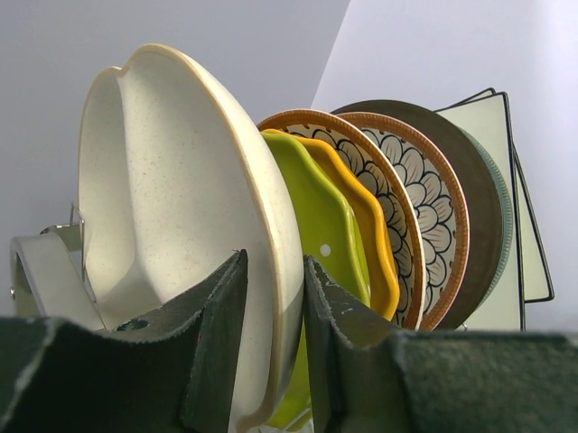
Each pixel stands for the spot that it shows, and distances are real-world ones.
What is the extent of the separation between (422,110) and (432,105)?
1.793 ft

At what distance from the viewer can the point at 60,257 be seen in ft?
0.61

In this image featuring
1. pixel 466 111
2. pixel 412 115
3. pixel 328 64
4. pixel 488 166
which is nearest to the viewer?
pixel 488 166

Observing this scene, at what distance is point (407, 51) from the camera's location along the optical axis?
74.7 centimetres

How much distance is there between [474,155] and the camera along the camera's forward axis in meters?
0.26

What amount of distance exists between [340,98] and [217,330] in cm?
81.7

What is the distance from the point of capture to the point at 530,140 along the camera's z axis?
28.41 inches

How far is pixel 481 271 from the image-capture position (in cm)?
25.4

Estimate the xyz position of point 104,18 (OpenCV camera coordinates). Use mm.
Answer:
(-202, -221, 385)

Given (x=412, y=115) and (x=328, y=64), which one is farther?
(x=328, y=64)

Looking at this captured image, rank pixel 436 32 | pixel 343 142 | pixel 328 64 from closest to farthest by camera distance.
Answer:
pixel 343 142
pixel 436 32
pixel 328 64

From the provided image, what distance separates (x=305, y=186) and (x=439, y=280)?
0.435 feet

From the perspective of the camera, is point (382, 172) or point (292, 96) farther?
point (292, 96)

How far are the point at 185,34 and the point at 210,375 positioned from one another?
49.8cm

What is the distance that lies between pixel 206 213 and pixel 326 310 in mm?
107

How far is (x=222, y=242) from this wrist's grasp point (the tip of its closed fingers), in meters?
0.04

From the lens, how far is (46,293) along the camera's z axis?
0.542ft

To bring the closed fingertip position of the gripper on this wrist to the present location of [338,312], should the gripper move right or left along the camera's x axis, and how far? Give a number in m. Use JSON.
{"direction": "right", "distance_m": 0.018}

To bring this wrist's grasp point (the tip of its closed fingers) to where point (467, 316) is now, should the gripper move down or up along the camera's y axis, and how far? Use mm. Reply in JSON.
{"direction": "down", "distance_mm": 54}

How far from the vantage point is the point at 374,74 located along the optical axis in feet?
2.58

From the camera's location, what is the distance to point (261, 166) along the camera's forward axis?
12.0 centimetres

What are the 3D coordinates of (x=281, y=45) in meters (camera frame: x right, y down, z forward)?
(-0.012, -0.318, 0.645)

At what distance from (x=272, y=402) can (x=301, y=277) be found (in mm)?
44

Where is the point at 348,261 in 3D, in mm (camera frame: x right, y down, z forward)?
(31, 22, 182)

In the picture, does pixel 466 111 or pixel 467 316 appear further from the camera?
pixel 466 111

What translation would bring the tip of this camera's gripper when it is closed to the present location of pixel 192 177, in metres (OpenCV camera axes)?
(-0.043, -0.039, 0.031)

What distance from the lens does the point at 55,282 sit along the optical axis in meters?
0.17
